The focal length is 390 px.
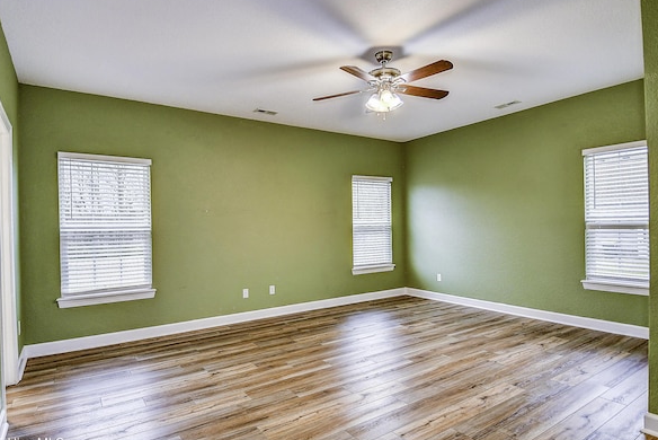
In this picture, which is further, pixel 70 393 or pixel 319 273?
pixel 319 273

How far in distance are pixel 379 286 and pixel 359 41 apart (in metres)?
4.42

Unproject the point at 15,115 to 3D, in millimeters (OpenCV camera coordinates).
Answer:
(-2923, -969, 3568)

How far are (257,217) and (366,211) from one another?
2033mm

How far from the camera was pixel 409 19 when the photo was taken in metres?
2.87

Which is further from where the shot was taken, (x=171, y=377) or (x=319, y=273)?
(x=319, y=273)

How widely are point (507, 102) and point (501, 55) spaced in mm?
1543

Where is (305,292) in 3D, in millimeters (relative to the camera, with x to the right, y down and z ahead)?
(-353, 1102, 5836)

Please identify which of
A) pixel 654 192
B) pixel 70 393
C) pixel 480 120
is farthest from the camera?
pixel 480 120

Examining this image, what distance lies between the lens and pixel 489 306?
5722 mm

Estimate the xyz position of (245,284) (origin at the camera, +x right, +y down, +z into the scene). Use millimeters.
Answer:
(-1150, 887, 5259)

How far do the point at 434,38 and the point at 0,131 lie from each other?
3.41 metres

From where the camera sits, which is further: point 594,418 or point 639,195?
point 639,195

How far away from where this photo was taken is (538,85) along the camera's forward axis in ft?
14.1

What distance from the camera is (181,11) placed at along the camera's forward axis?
2.67 metres

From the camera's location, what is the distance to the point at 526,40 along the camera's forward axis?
3.21 m

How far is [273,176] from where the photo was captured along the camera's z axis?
5.57 metres

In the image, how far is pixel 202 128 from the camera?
497 centimetres

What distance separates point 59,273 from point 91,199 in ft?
2.79

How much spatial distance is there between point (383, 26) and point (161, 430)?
3.23 metres

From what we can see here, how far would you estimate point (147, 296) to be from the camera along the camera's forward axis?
4.48 meters

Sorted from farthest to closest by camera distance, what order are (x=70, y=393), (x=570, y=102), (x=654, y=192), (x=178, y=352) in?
(x=570, y=102), (x=178, y=352), (x=70, y=393), (x=654, y=192)

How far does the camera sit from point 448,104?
4.91 m
